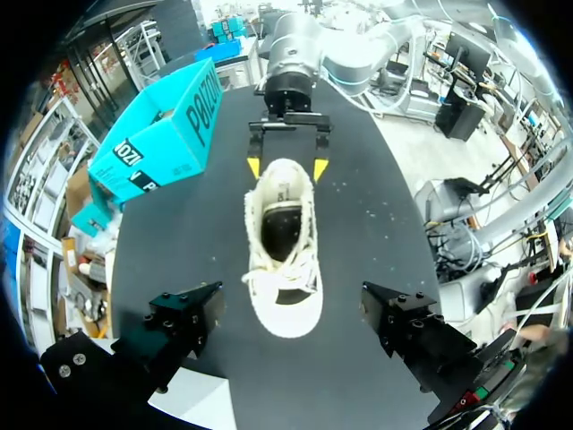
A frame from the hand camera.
Operator: The shoebox at pixel (166, 134) or the sneaker at pixel (285, 246), which one's closer?
Robot: the sneaker
Operator: Check whether the spot at pixel (435, 282) lies at a greater depth than the spot at pixel (152, 339).
Robot: yep
Operator: distance from camera to the spot at pixel (159, 164)?
Robot: 11.9 inches
